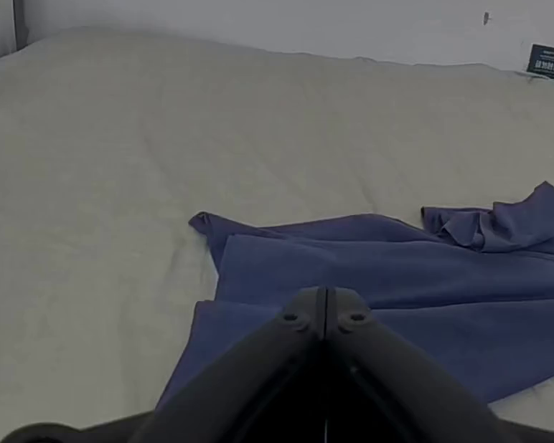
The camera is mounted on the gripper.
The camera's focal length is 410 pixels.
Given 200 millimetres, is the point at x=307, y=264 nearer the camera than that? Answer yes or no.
no
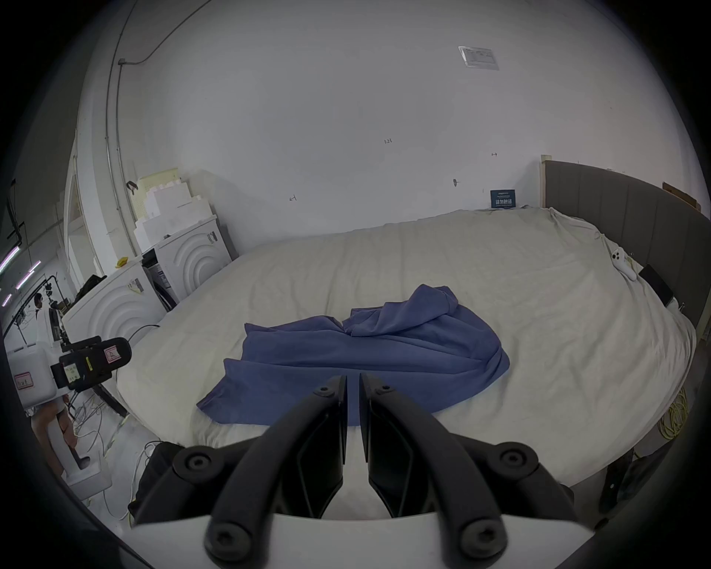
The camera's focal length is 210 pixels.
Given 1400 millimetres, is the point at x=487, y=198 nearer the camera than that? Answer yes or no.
yes
